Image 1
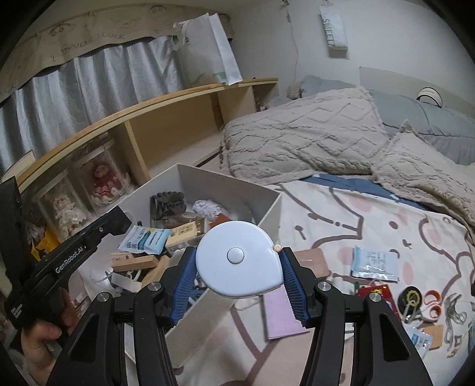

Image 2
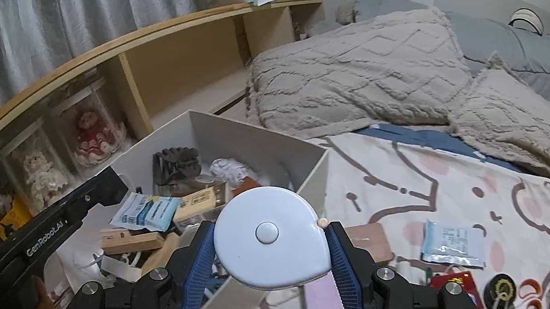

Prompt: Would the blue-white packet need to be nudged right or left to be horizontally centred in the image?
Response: left

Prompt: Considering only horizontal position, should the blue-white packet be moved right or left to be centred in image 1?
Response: left

